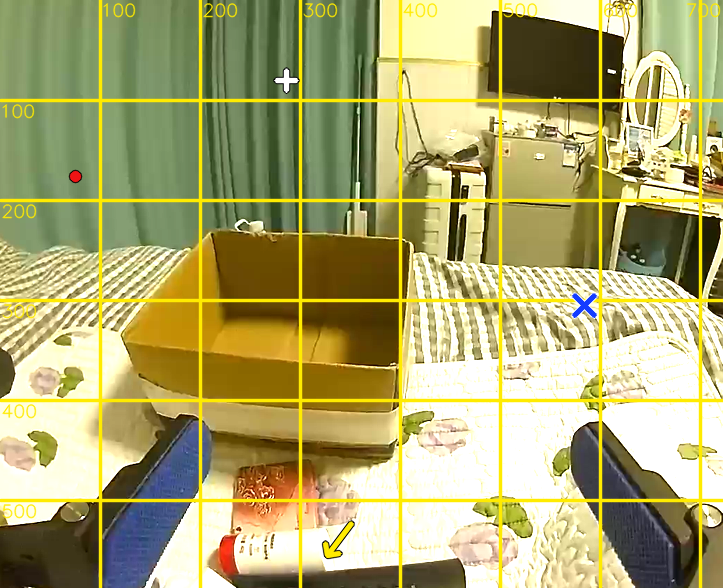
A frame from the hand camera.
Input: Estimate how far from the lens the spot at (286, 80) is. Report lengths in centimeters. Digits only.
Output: 204.4
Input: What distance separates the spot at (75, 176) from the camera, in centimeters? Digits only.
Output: 117.7
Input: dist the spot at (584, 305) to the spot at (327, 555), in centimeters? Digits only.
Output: 43.4
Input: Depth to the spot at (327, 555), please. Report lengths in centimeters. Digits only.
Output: 24.8
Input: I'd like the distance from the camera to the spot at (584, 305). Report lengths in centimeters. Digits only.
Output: 50.4
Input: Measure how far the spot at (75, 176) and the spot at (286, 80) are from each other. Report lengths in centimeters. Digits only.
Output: 126.0
